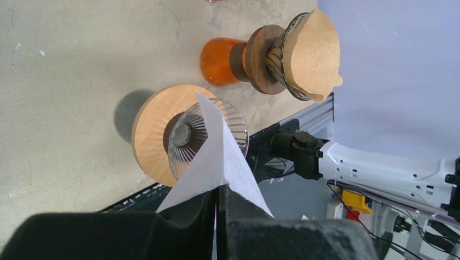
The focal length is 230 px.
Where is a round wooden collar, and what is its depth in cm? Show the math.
Location: (163, 108)
Edge pixels: (145, 172), (185, 84)
Apparent size = sqrt((185 - 145)^2 + (172 - 84)^2) = 97 px
Actual size: about 10.3 cm
Depth = focal length * actual size / apparent size = 230 * 10.3 / 97 = 24.4 cm
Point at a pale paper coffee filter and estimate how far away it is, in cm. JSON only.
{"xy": [312, 48], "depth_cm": 28.0}
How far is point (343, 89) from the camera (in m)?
0.708
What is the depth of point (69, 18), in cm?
29.2
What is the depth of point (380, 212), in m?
1.152
